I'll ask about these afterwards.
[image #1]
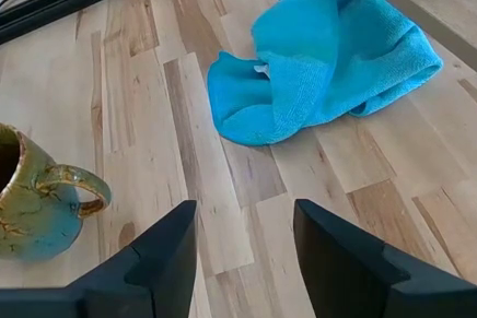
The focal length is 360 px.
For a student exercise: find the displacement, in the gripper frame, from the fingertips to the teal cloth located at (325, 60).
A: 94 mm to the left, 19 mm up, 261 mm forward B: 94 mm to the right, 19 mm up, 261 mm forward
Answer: B
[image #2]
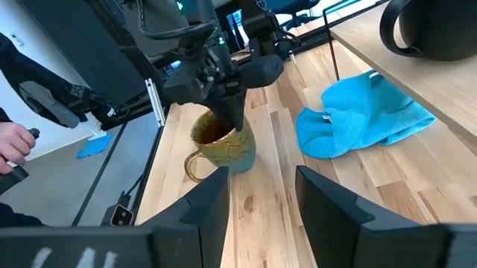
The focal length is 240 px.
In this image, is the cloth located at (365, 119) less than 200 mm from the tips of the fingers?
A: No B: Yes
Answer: A
